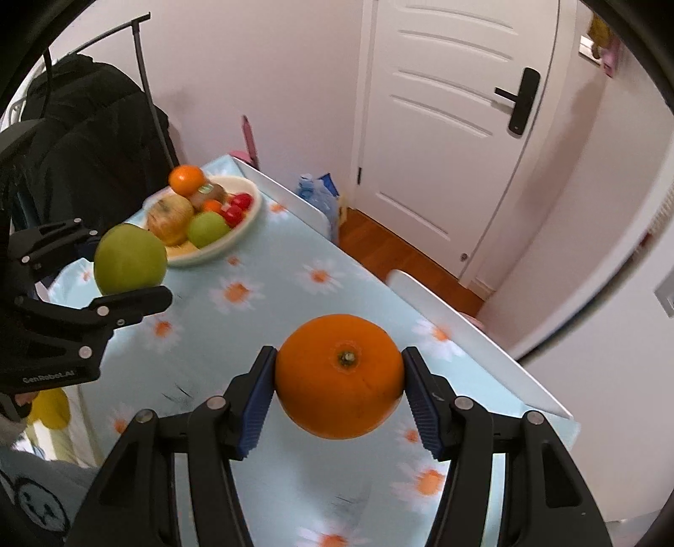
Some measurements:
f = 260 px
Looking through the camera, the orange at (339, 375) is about 4 in away.
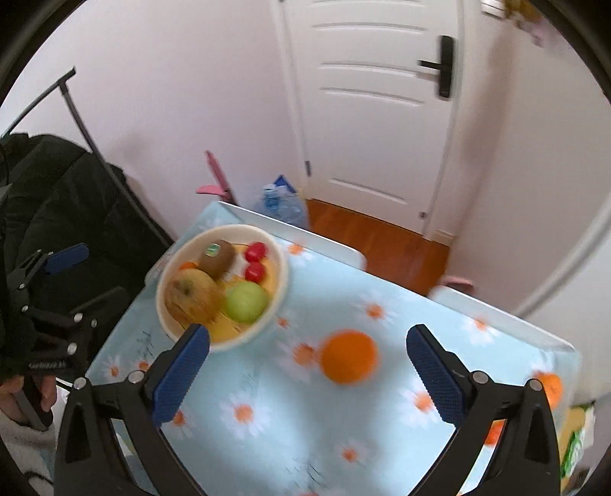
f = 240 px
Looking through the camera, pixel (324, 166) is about 51 in away.
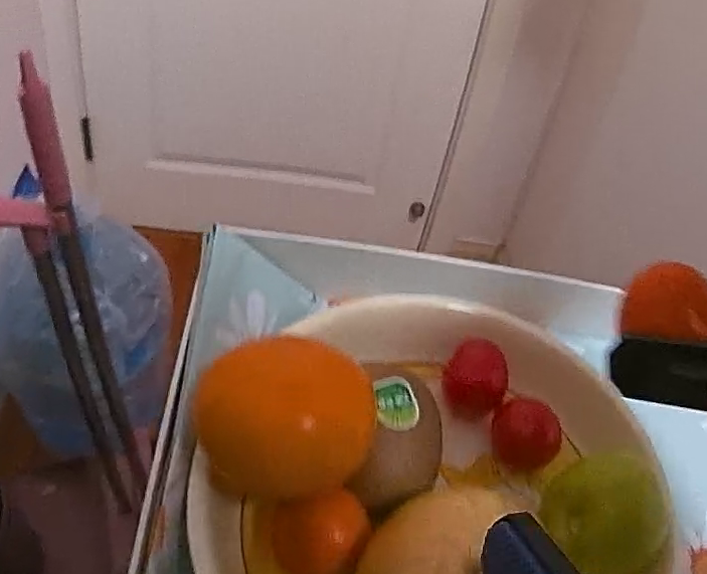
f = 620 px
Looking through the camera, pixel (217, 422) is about 7 in away.
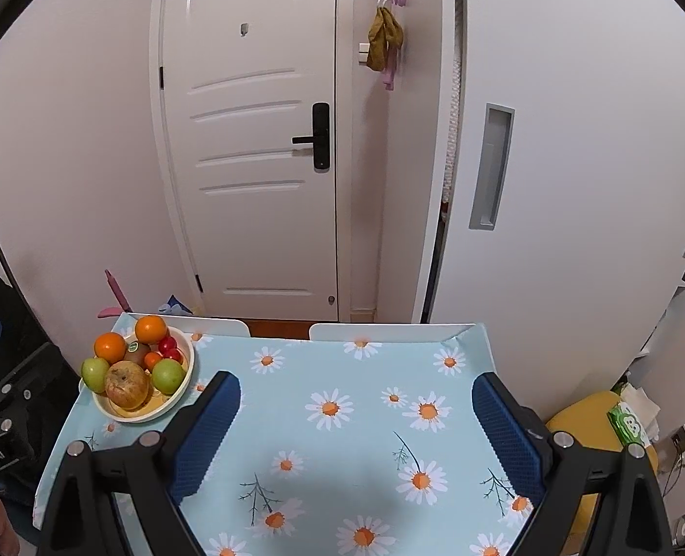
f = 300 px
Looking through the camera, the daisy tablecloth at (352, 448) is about 13 in away.
